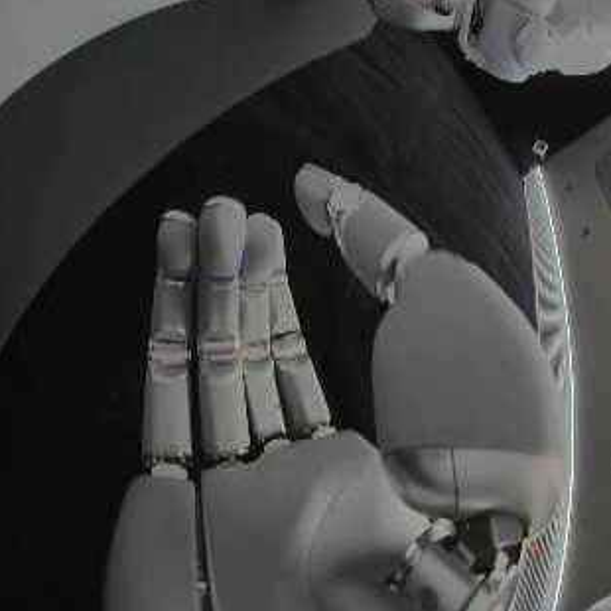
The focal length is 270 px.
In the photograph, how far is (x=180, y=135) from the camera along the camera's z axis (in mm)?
281

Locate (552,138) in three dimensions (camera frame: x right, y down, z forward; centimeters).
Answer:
(270.5, -144.6, 185.2)

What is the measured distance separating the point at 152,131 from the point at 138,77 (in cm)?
7.1

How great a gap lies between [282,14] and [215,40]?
0.116m

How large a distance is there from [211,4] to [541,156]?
347.6 cm

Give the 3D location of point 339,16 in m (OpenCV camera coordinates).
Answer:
(0.054, -0.442, 0.383)

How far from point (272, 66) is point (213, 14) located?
0.670 feet

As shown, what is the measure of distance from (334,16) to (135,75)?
397 mm

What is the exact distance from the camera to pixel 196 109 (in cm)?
27.1

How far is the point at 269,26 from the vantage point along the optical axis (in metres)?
0.256

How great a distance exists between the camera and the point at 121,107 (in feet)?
0.546

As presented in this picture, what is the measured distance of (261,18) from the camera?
0.762 feet

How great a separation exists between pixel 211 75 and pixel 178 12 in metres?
0.108

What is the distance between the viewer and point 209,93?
0.271 meters

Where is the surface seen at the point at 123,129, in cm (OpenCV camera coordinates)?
(-16.8, -12.1, 18.6)

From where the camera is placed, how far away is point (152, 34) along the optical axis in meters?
0.140

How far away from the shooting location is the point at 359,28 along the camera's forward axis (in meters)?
0.515

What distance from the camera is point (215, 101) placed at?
11.65 inches
